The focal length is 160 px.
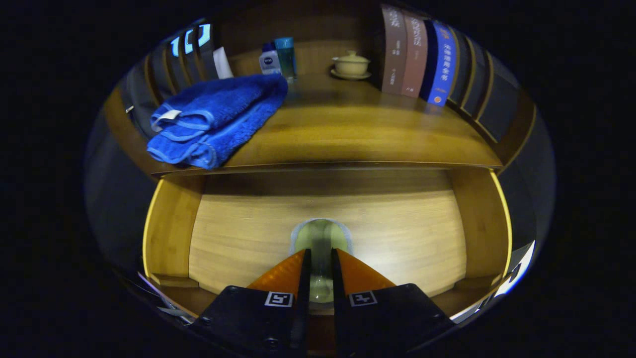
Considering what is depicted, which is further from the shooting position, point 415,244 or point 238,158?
point 415,244

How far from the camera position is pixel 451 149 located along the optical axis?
13.9cm

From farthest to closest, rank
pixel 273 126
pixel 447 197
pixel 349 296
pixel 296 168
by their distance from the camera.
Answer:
1. pixel 447 197
2. pixel 273 126
3. pixel 296 168
4. pixel 349 296

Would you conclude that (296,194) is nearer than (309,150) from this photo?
No

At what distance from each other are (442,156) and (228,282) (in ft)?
1.108

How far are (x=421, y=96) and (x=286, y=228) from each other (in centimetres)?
35.7

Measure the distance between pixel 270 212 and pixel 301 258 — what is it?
135mm

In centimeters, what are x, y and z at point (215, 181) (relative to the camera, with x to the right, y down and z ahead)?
(-20.7, -0.9, 26.8)

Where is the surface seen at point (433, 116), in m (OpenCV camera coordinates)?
(0.169, -0.121, 0.182)

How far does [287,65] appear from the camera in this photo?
0.772ft

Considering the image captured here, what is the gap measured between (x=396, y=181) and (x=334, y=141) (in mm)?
158

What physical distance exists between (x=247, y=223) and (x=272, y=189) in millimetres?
74

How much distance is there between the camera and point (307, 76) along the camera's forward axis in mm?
284

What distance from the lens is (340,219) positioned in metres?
0.223

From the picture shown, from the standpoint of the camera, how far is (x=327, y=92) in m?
0.222

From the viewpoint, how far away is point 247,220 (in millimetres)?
229

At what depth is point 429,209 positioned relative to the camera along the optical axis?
0.719 ft

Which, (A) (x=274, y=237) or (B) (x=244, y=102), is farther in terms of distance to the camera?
(A) (x=274, y=237)

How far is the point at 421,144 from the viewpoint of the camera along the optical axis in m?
0.143

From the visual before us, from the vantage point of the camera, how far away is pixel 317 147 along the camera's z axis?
14.4 centimetres

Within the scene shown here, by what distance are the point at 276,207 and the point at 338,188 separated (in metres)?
0.101

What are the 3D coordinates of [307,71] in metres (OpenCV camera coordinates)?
(-0.036, -0.323, 0.306)

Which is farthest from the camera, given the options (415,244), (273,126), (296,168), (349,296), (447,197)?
(447,197)
